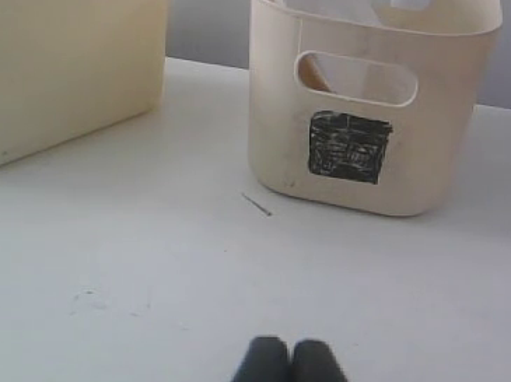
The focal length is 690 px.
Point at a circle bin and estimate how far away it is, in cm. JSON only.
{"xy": [377, 151], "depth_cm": 49.9}
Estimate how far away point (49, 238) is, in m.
0.47
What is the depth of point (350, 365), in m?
0.39
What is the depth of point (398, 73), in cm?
51.2
